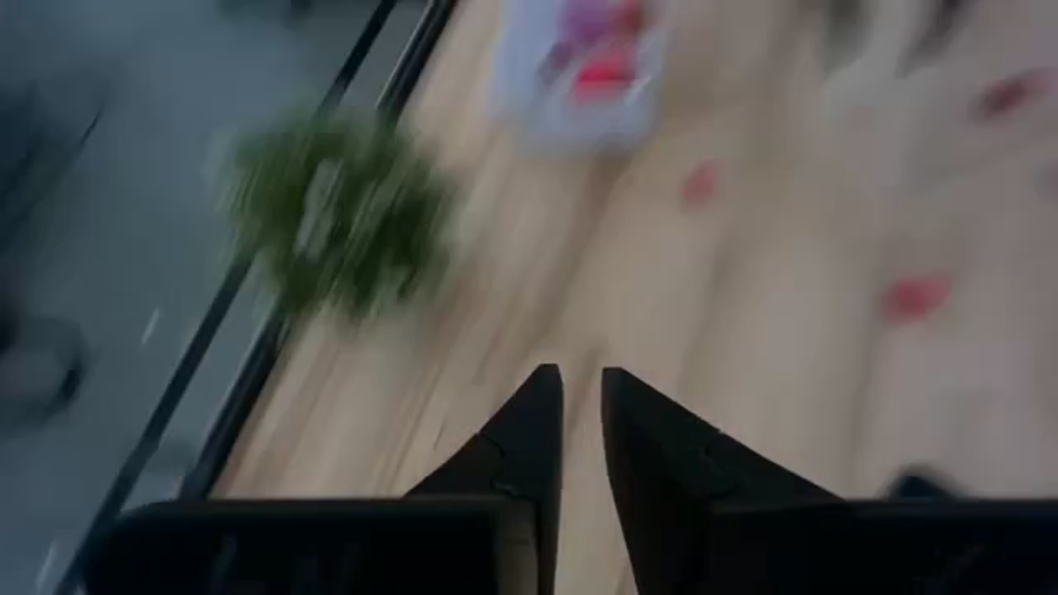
Is the bushy green potted plant more than 90 millimetres in width?
yes

From the camera, how far is the bushy green potted plant? No need to be exact. Don't use digits.
three hundred fifty-nine millimetres

